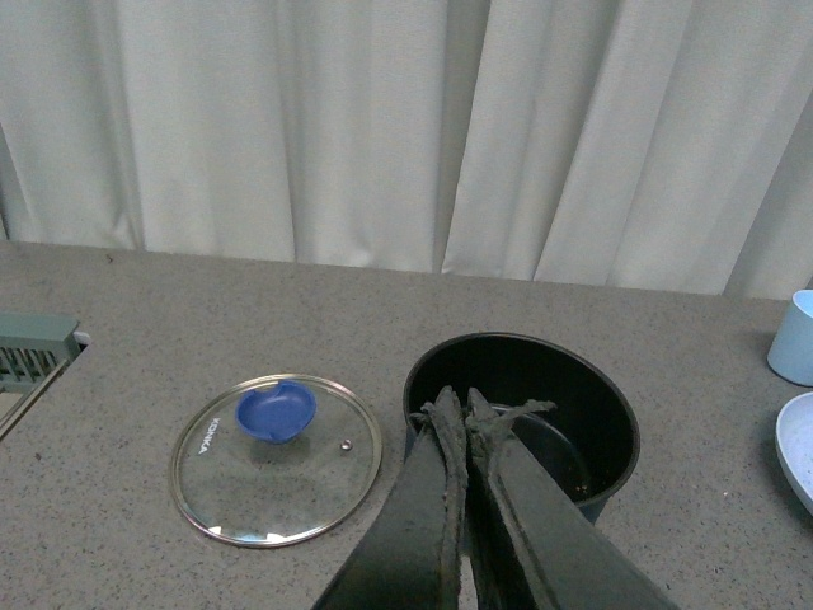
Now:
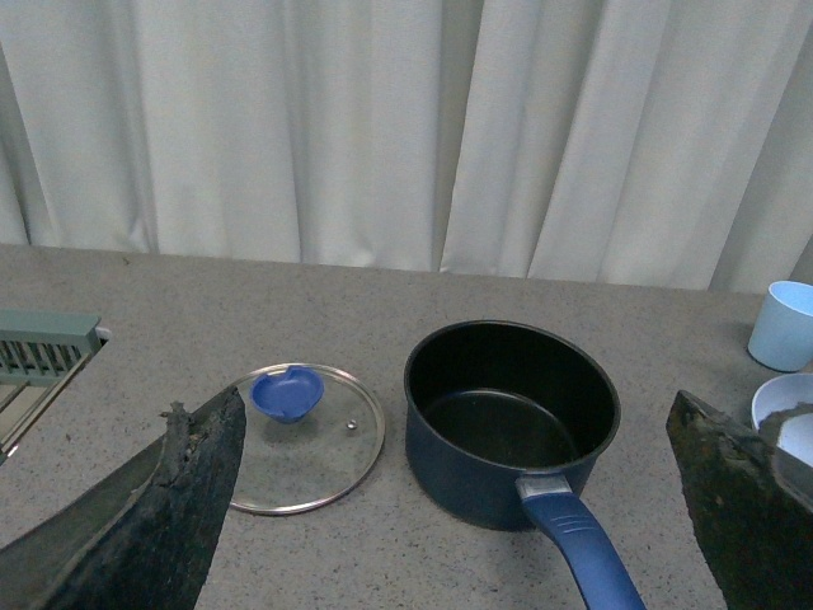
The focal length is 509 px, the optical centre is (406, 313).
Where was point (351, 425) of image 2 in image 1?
[345, 445]
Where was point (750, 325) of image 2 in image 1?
[768, 335]
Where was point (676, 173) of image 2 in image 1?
[694, 173]
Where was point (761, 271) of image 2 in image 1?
[779, 276]
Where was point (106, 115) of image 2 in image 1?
[86, 103]
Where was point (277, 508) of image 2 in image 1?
[264, 540]
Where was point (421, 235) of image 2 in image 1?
[422, 235]
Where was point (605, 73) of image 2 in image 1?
[623, 64]
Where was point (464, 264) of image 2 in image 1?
[467, 266]
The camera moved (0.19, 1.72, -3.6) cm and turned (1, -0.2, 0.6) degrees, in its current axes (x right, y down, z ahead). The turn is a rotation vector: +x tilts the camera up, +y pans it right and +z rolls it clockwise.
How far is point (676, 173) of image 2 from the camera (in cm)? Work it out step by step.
Match in image 1: (694, 173)
Lens distortion: small
Corrected for the turn = (694, 173) rotated by (-1, 0.2, -0.6) degrees = (694, 179)
Disparity in x = 694 - 676 = 18 px
Pixels from centre = 694 - 406 = 288 px
Depth = (focal length · move right - pixels from centre · move ahead) / disparity = (509 · 0.19 - 288 · (-3.6)) / 18 = (96.71 - (-1036.8)) / 18 = 1133.51 / 18 = 63.0 cm
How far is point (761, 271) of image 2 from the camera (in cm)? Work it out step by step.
Match in image 1: (779, 276)
Lens distortion: small
Corrected for the turn = (779, 276) rotated by (-1, 0.2, -0.6) degrees = (781, 281)
Disparity in x = 781 - 761 = 20 px
Pixels from centre = 781 - 406 = 375 px
Depth = (focal length · move right - pixels from centre · move ahead) / disparity = (509 · 0.19 - 375 · (-3.6)) / 20 = (96.71 - (-1350)) / 20 = 1446.71 / 20 = 72.3 cm
